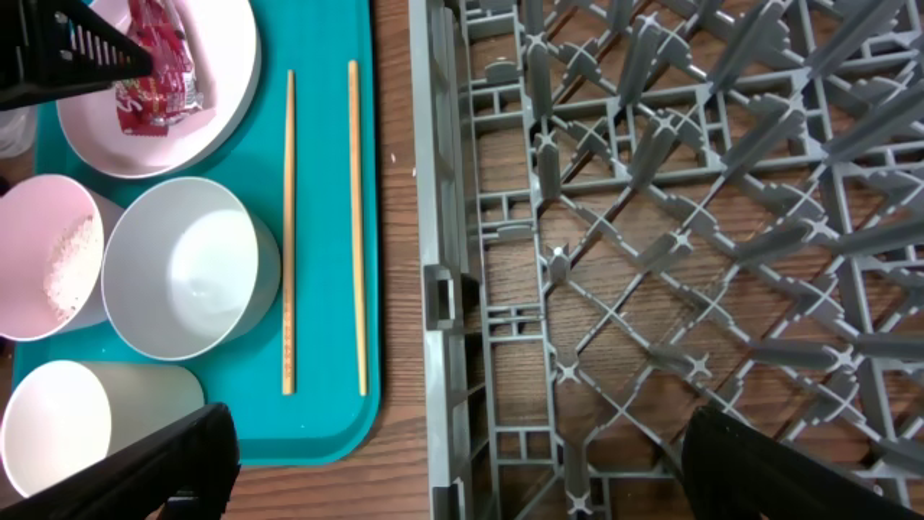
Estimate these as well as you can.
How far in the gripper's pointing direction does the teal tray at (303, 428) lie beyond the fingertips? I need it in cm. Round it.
Approx. 17 cm.
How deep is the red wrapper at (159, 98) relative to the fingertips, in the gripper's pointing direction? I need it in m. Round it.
That'd be 0.29 m.
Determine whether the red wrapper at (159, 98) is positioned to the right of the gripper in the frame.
no
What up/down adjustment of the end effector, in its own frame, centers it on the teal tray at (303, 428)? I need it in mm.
Go 166 mm down.
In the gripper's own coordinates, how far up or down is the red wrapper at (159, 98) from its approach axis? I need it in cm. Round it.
You'd move 4 cm up.
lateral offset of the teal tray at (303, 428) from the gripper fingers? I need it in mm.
For the teal tray at (303, 428): 106 mm left.
